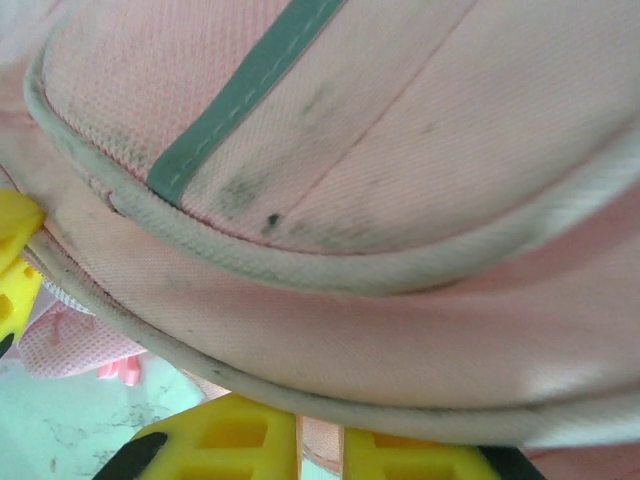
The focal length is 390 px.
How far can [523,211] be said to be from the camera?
0.063 meters

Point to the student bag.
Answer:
(401,150)

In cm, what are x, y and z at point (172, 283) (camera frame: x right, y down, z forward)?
(-3.2, 0.9, 8.6)

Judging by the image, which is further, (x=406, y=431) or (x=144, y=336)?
(x=144, y=336)

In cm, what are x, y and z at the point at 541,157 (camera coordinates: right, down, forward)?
(3.6, -1.4, 6.4)

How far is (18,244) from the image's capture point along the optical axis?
0.108m

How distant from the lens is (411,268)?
0.218 feet

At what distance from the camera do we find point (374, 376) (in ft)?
0.227

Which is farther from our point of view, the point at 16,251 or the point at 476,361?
the point at 16,251

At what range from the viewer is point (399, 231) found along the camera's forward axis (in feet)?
0.222

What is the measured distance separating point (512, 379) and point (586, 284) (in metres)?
0.019

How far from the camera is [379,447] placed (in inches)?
2.38

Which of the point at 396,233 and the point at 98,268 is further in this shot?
the point at 98,268

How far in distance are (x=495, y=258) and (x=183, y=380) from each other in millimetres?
201

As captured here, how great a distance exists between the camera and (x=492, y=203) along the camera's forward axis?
0.211ft

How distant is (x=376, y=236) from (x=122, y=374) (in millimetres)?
221

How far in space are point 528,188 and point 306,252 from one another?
39mm

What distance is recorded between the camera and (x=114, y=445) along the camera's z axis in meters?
0.223
